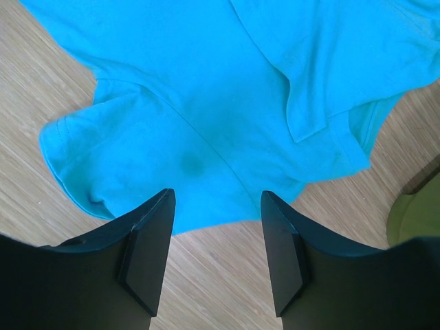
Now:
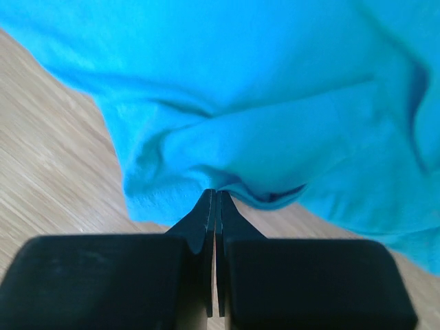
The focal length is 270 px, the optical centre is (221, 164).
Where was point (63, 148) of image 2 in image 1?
[47, 118]
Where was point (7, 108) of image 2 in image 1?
[1, 84]
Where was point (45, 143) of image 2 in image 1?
[31, 114]
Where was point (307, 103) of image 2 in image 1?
[224, 93]
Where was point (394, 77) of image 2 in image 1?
[268, 82]
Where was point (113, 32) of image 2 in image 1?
[105, 40]
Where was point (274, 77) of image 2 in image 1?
[205, 77]
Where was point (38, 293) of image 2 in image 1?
on the gripper
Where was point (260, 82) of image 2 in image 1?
[197, 80]
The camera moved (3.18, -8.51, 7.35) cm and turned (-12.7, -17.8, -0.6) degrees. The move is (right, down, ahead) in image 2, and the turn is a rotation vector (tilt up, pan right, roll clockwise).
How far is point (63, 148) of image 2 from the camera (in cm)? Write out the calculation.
In image 1: (47, 118)
Lens distortion: small
Without the rotation = (47, 118) rotated by (12.7, 17.8, 0.6) degrees = (143, 62)
Shift in y = 62 - 148 = -86 px
Pixels from centre = 62 - 164 = -102 px
Depth = (focal length * move down - pixels from centre * move ahead) / shift = (270 * (-8.51) - (-102) * 7.35) / (-86) = (-2297.7 - (-749.7)) / (-86) = -1548 / (-86) = 18.0 cm
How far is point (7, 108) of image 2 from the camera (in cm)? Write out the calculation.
In image 1: (1, 84)
Lens distortion: small
Without the rotation = (1, 84) rotated by (12.7, 17.8, 0.6) degrees = (105, 33)
Shift in x = 105 - 7 = 98 px
Pixels from centre = 105 - 221 = -116 px
Depth = (focal length * move right - pixels from centre * move ahead) / shift = (270 * 3.18 - (-116) * 7.35) / 98 = (858.6 - (-852.6)) / 98 = 1711.2 / 98 = 17.5 cm
